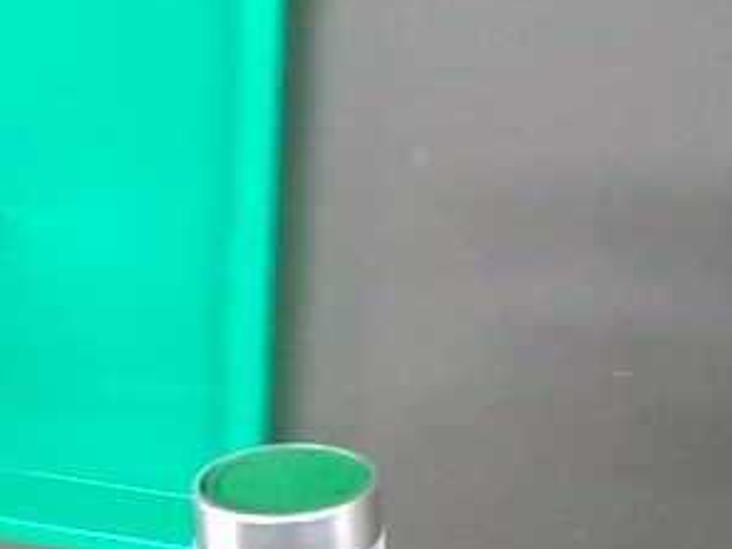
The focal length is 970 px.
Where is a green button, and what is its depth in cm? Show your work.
Pixel: (291, 478)
Edges: (202, 479), (370, 479)
Apparent size = 370 - 202 = 168 px
Actual size ≈ 2.5 cm
Depth = focal length * actual size / apparent size = 970 * 2.5 / 168 = 14.4 cm
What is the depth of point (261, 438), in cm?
44.6
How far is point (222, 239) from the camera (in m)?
0.433
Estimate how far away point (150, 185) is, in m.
0.428
